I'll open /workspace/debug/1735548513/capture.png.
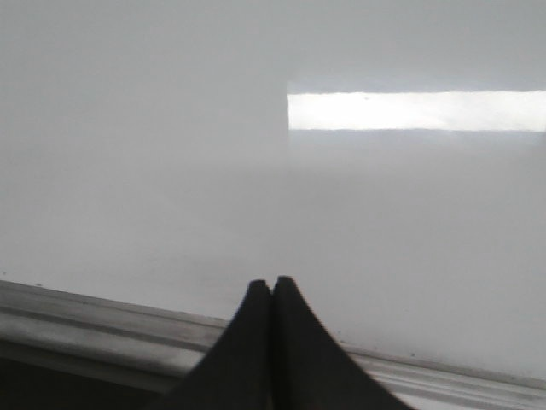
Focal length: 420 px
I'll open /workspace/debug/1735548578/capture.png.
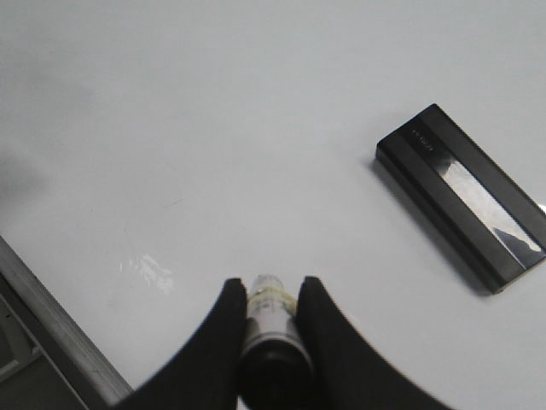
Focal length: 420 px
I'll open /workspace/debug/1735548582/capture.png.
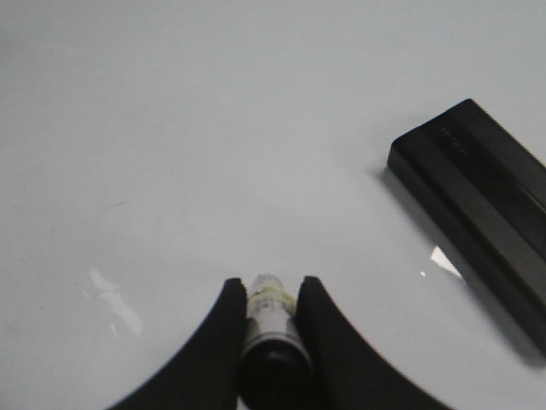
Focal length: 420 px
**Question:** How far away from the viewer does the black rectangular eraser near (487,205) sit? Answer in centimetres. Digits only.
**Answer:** 19.8

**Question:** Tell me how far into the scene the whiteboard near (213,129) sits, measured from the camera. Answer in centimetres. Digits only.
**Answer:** 28.8

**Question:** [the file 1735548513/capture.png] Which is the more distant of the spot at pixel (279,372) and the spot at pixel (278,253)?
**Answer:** spot at pixel (278,253)

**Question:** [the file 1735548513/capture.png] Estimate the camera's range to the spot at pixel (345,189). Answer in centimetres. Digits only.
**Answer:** 21.8

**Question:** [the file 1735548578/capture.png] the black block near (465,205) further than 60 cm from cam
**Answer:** no

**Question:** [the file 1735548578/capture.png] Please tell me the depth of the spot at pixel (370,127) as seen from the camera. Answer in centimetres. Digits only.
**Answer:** 33.2

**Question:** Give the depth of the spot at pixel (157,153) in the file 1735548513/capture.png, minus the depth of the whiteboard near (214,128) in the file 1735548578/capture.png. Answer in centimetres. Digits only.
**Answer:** -13.6

